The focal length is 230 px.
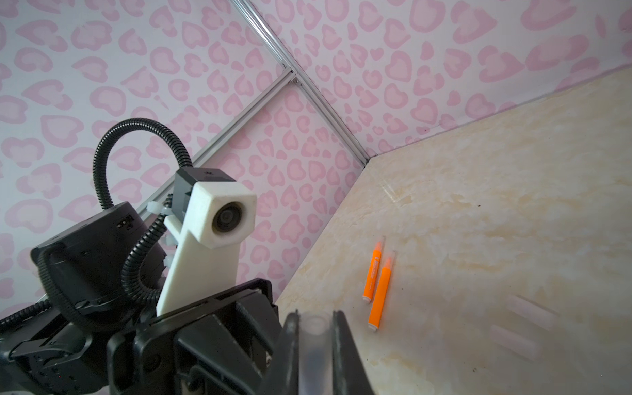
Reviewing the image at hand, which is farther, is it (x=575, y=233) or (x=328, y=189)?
(x=328, y=189)

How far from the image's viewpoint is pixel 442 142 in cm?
56.4

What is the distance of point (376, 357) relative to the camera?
0.32 metres

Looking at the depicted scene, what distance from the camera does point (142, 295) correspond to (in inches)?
6.51

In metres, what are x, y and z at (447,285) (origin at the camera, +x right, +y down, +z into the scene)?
(0.180, 0.112, 0.317)

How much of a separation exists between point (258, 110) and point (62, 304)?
24.63 inches

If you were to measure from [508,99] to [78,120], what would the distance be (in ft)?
3.20

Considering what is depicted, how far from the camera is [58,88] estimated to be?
20.20 inches

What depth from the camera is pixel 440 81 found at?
54.9 centimetres

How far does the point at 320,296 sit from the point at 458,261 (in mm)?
282

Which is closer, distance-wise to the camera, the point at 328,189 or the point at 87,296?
the point at 87,296

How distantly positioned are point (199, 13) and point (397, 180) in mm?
726

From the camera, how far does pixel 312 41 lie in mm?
676

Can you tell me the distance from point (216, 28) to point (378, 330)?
0.84m

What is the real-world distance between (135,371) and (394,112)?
0.73m

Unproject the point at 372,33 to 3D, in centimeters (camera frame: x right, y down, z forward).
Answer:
(14.0, -37.7, 56.3)

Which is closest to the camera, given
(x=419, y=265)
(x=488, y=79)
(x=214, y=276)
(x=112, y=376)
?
(x=112, y=376)

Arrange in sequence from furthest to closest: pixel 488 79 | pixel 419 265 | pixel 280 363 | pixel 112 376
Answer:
pixel 488 79
pixel 419 265
pixel 112 376
pixel 280 363

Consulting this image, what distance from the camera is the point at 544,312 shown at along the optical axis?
228 millimetres

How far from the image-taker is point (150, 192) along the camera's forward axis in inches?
23.00

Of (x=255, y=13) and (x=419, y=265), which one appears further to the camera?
(x=255, y=13)

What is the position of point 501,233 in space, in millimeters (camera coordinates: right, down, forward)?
(251, 45, 312)

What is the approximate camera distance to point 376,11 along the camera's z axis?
0.53 metres
